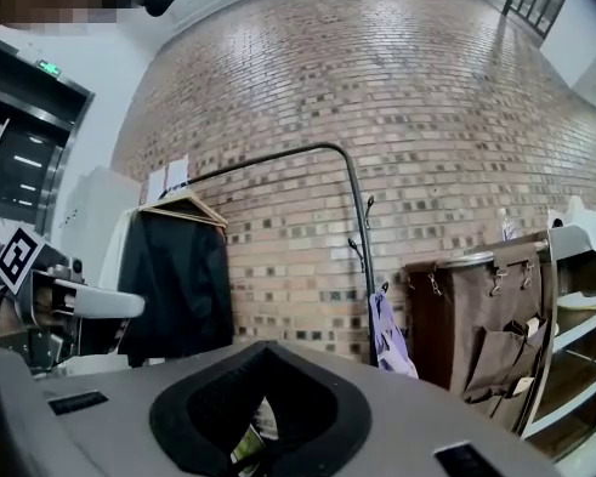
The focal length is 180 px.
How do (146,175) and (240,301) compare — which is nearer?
(240,301)

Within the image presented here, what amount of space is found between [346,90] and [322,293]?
118.6cm

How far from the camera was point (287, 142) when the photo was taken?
0.983m

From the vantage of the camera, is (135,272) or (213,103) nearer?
(135,272)

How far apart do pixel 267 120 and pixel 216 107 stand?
530 mm

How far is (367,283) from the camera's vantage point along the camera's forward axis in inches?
22.59

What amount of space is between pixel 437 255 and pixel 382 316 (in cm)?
47.4

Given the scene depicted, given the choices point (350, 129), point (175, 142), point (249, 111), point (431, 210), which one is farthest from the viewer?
point (175, 142)

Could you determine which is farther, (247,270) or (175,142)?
(175,142)

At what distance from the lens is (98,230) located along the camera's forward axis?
0.827m

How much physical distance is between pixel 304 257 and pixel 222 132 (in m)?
1.012

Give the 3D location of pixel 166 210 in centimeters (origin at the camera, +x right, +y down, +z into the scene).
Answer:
(-59.7, -13.7, 71.0)

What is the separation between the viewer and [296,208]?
2.984 feet

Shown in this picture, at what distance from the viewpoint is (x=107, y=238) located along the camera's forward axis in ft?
2.885

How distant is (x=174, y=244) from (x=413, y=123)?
4.486 ft

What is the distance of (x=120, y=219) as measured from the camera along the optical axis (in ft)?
2.069

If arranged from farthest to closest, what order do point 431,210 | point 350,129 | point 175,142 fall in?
point 175,142, point 350,129, point 431,210

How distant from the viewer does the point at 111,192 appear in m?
0.938

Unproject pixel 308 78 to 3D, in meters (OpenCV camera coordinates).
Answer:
(0.109, -1.088, 1.042)

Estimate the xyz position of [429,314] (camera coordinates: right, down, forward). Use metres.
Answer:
(0.439, 0.242, 0.525)

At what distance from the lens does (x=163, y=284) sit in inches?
23.99

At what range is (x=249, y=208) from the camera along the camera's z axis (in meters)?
0.963

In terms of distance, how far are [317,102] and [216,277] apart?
1156 mm
